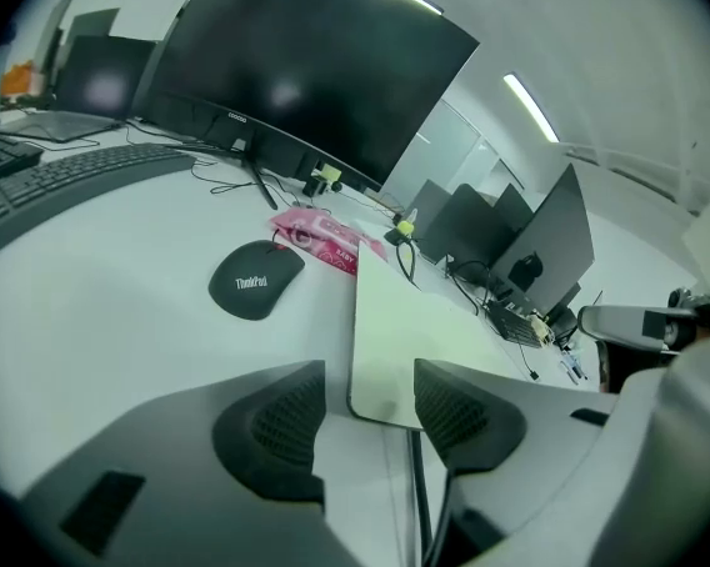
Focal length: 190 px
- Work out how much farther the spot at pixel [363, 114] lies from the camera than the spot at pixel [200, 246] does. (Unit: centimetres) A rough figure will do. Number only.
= 9
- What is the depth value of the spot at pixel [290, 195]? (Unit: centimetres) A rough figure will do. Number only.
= 39
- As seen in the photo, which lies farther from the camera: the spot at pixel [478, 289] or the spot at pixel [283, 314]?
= spot at pixel [478, 289]
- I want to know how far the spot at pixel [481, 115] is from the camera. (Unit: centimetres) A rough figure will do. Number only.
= 192
